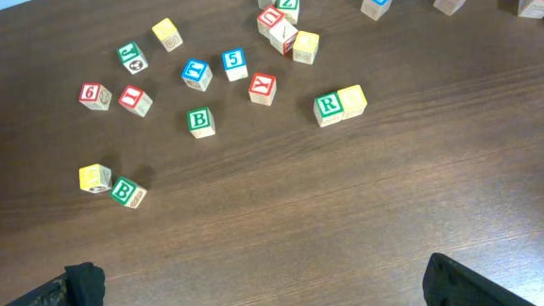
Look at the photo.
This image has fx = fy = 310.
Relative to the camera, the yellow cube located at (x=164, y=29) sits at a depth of 46.5 centimeters.
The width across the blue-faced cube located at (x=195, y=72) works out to 4.0 centimeters.
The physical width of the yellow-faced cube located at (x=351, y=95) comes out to 3.0 centimeters.
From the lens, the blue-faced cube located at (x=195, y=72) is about 43.7 centimeters away.
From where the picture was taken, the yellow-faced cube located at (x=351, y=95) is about 39.8 centimeters away.
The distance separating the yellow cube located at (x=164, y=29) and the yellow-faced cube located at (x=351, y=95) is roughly 29.6 centimeters.
